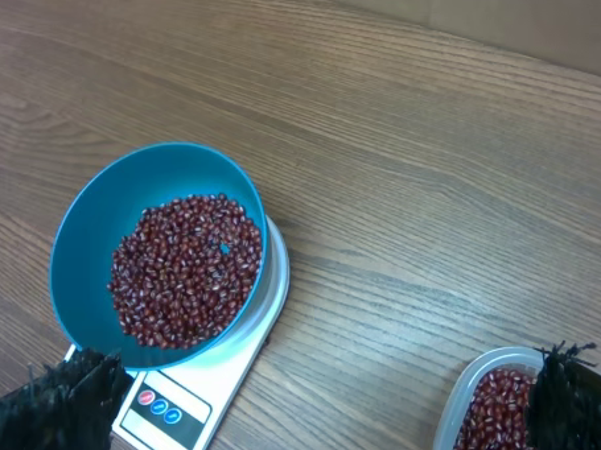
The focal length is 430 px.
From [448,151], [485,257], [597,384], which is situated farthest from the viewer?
[448,151]

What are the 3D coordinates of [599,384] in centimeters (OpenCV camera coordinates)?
(5.3, 2.9, 7.3)

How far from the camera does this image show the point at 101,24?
549 millimetres

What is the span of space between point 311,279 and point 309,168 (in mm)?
110

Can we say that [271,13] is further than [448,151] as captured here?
Yes

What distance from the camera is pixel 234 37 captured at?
497 mm

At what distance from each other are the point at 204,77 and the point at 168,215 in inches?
7.59

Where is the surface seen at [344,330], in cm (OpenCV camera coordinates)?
(3.8, 9.0, 36.6)

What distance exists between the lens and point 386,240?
0.382 metres

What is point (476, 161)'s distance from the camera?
1.269 feet

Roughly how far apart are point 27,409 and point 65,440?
1.7 centimetres

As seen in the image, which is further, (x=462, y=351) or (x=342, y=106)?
(x=342, y=106)

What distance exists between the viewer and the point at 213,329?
0.338 meters

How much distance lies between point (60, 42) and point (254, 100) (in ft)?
0.936

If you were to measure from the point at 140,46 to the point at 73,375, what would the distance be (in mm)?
525

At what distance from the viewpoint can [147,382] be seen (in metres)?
0.371

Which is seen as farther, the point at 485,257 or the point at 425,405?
the point at 485,257

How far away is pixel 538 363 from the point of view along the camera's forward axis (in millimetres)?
261

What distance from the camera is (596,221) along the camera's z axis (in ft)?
1.137

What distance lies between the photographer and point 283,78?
0.464m

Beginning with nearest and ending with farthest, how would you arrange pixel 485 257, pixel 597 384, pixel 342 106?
pixel 597 384
pixel 485 257
pixel 342 106

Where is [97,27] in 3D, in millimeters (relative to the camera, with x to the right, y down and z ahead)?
(-254, -249, 550)

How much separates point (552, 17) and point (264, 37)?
29.5 cm
